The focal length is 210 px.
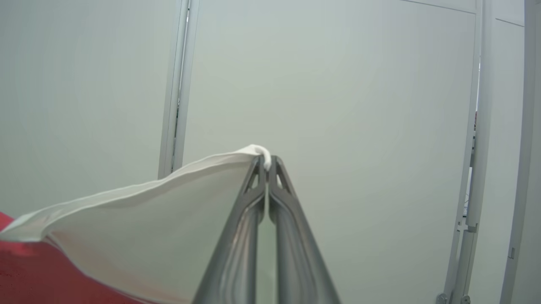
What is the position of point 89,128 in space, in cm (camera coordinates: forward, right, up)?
(65.8, -58.1, 6.8)

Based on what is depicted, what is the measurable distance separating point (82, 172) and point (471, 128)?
1368 mm

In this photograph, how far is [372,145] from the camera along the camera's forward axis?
2.370 feet

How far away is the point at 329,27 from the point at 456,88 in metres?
0.517

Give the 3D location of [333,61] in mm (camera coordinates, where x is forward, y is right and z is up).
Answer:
(712, 223, 305)

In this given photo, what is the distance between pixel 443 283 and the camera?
729mm

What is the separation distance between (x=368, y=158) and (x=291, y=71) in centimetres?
40.2

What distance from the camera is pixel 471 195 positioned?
72.6 cm

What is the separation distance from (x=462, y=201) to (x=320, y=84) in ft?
2.237

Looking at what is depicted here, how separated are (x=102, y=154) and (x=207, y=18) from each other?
22.42 inches

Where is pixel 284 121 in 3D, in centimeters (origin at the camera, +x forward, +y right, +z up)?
(70.8, 5.3, 9.7)

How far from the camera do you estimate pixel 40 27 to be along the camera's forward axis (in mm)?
644

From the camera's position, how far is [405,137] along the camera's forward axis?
2.381 feet

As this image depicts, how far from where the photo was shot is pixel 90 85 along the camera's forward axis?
0.658 meters

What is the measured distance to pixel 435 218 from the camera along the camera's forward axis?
0.730 meters

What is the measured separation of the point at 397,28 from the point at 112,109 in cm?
101.2

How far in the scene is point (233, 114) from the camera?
0.699m

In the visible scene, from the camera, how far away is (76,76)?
2.148 feet
